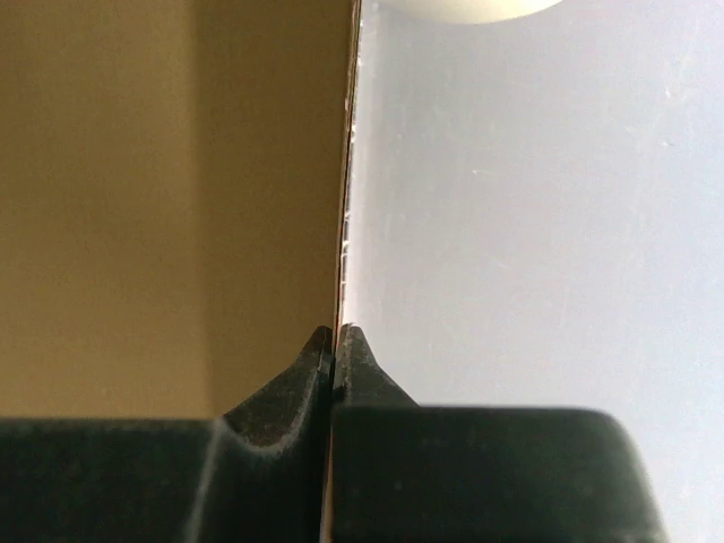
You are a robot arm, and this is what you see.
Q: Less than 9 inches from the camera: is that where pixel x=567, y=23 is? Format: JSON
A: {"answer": false}
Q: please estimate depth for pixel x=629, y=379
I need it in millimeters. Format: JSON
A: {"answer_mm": 469}
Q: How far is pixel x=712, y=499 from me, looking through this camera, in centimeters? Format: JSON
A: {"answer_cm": 45.8}
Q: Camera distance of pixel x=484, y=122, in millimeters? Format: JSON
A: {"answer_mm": 478}
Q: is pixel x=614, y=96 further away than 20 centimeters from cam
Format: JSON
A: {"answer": true}
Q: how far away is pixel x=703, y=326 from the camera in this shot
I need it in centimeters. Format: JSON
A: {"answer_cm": 43.0}
